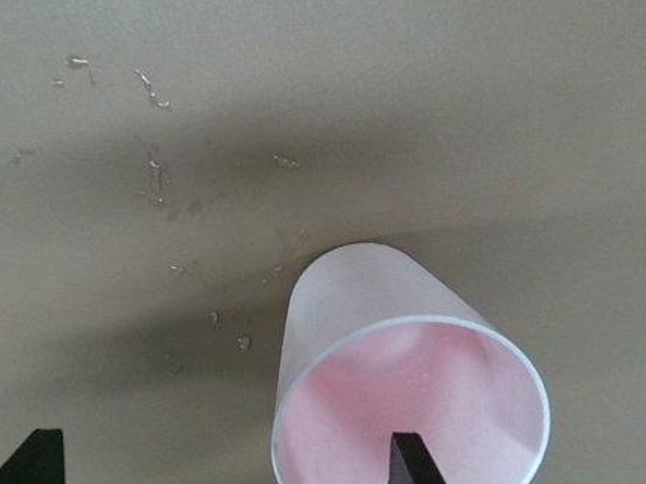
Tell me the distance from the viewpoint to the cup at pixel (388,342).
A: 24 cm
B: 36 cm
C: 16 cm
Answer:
A
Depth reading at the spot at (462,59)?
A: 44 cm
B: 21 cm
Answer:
B
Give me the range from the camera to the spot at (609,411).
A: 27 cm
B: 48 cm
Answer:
A
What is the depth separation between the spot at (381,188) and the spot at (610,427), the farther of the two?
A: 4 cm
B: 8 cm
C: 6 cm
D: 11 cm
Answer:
C
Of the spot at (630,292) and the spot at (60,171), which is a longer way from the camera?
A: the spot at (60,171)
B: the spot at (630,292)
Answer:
B
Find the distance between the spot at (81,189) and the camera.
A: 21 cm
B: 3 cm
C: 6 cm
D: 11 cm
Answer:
A
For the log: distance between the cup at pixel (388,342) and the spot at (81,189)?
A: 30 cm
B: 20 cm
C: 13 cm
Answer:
C
